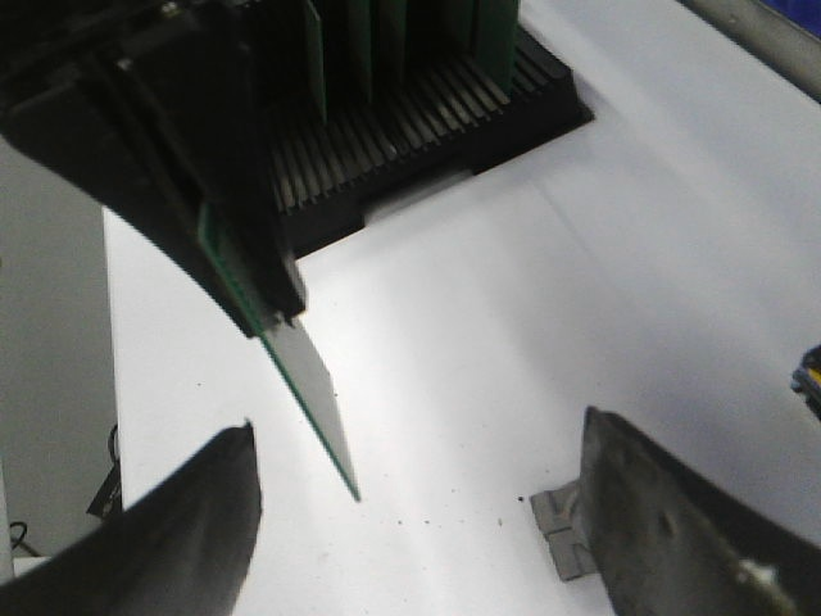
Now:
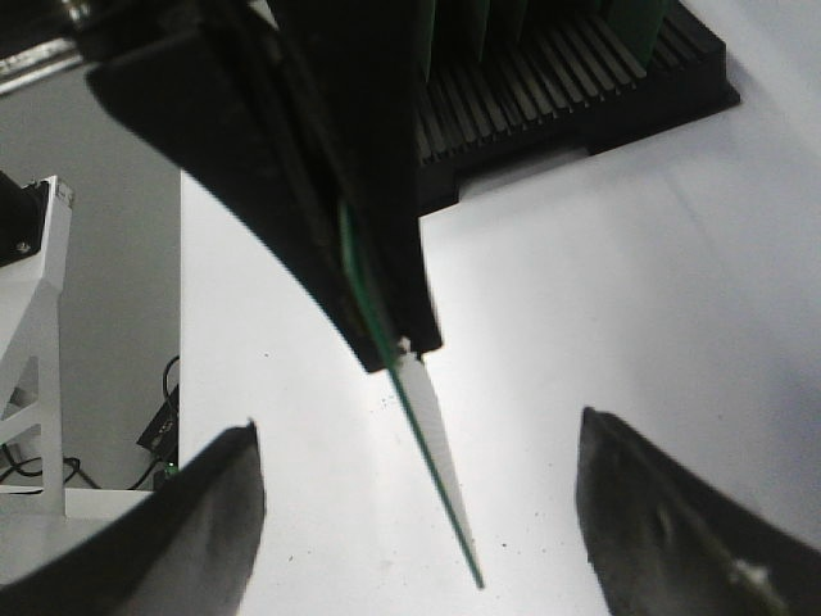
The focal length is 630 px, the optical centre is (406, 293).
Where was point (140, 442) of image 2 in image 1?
[90, 510]
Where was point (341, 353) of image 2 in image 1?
[269, 375]
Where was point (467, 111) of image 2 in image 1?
[363, 146]
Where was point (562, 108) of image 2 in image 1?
[443, 136]
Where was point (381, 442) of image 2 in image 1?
[311, 449]
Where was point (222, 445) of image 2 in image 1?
on the gripper
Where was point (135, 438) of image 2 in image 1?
[85, 506]
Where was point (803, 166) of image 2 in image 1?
[649, 166]
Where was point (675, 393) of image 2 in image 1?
[559, 369]
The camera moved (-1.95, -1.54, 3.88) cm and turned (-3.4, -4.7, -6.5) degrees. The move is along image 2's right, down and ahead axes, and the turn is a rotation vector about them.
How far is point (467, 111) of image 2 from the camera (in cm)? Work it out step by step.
Match in image 1: (363, 146)
Lens distortion: small
Corrected for the turn = (363, 146) rotated by (3.4, 4.7, 6.5) degrees = (434, 105)
Shift in x = 434 - 467 = -33 px
Pixels from centre = 434 - 406 = 28 px
Depth = (focal length × move right - pixels from centre × move ahead) / shift = (630 × (-1.95) - 28 × 3.88) / (-33) = (-1228.5 - 108.64) / (-33) = -1337.14 / (-33) = 40.5 cm
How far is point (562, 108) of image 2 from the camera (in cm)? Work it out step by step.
Match in image 1: (443, 136)
Lens distortion: small
Corrected for the turn = (443, 136) rotated by (3.4, 4.7, 6.5) degrees = (516, 102)
Shift in x = 516 - 562 = -46 px
Pixels from centre = 516 - 406 = 110 px
Depth = (focal length × move right - pixels from centre × move ahead) / shift = (630 × (-1.95) - 110 × 3.88) / (-46) = (-1228.5 - 426.8) / (-46) = -1655.3 / (-46) = 36.0 cm
